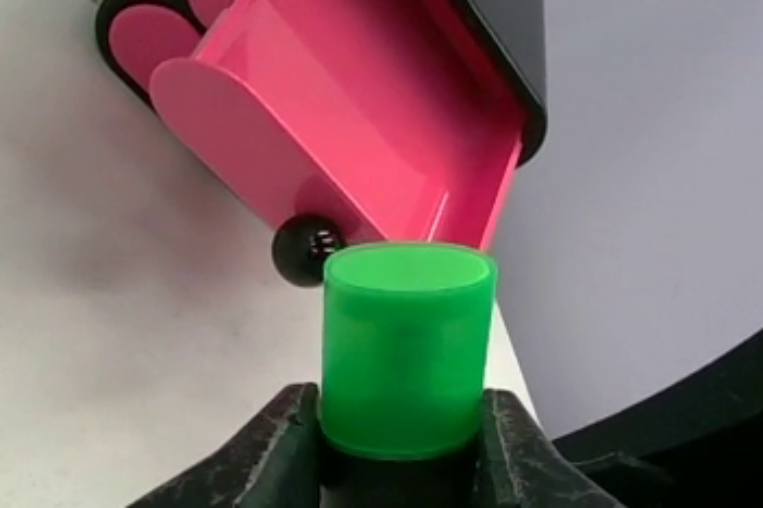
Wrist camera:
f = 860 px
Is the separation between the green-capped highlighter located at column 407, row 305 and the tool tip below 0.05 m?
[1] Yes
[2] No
[1] Yes
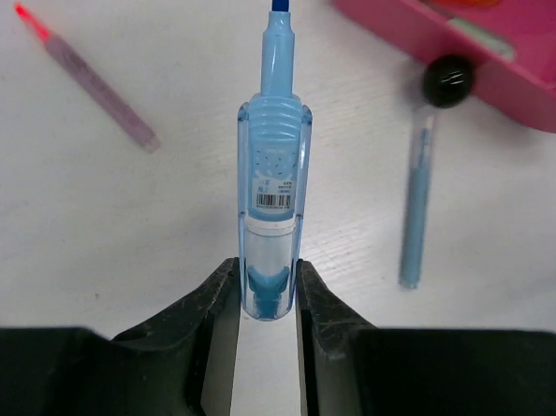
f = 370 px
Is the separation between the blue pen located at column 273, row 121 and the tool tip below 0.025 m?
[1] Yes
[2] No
[2] No
